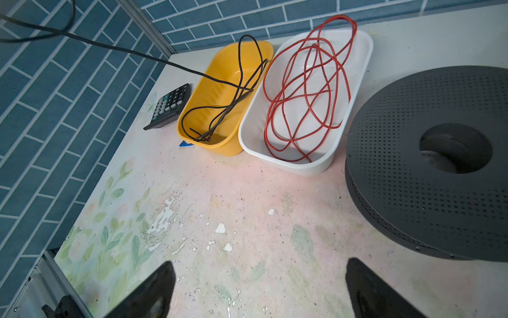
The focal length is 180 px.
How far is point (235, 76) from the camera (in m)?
0.469
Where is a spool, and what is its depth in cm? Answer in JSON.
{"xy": [412, 198], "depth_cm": 18.1}
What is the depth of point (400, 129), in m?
0.209
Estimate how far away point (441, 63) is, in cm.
28.5
